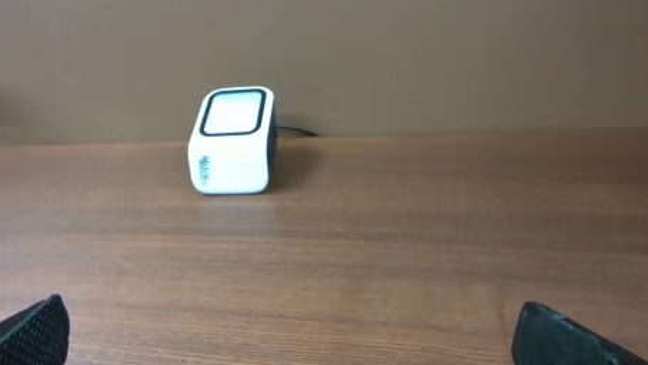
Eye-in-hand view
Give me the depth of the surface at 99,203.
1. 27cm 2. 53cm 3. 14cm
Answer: 2
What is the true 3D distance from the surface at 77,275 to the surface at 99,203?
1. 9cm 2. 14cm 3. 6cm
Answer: 2
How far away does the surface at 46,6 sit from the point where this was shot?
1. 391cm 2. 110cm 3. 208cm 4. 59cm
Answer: 4
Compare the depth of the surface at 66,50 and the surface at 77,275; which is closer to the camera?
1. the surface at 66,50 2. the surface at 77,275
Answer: 2
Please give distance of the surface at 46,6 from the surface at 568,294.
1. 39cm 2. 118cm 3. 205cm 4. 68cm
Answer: 4
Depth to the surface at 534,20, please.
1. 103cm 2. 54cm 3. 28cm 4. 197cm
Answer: 2
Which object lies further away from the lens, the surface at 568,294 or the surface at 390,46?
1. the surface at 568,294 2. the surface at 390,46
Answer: 2
